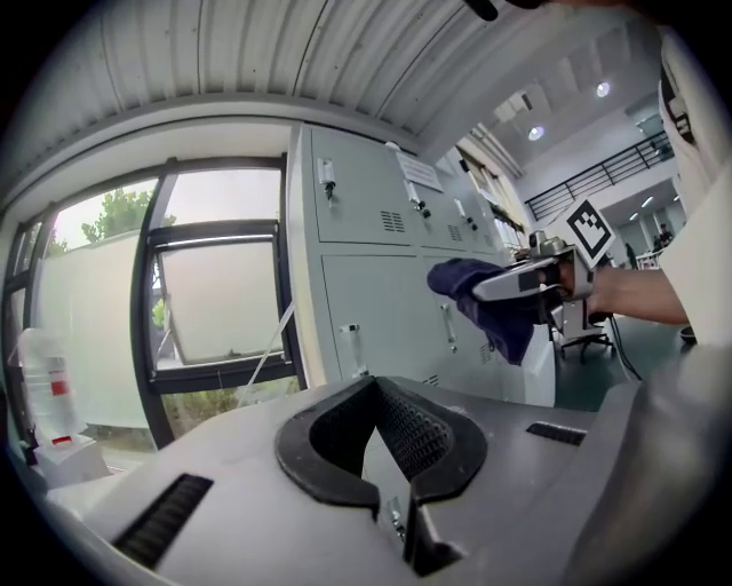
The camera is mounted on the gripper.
| the spot at x=395, y=260 depth | 16.8 inches |
| lens-to-doors at pixel x=372, y=303 distance | 14.6 inches |
| estimated depth of the spot at x=323, y=294 | 12.9 inches |
| the cloth at pixel x=490, y=307 distance to camera | 7.1 inches |
| the spot at x=468, y=153 depth value | 134.9 inches |
